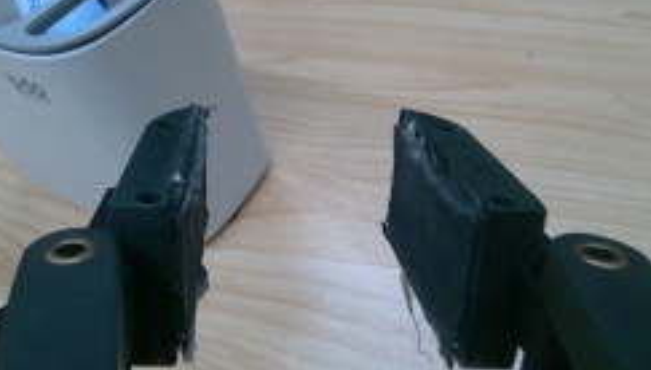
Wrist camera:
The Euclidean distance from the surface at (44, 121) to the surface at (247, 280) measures 10.0 centimetres.
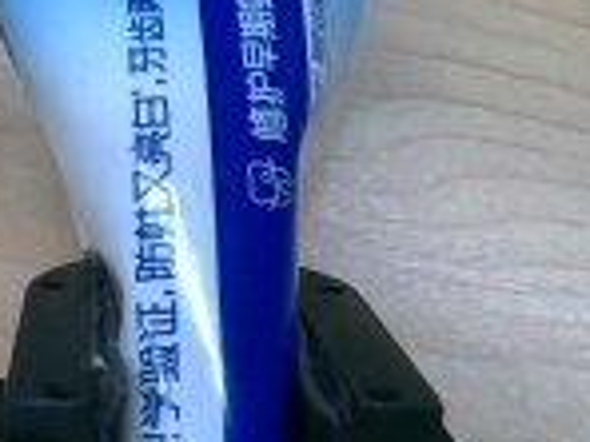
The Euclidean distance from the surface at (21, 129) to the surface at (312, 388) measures 7.2 centimetres.
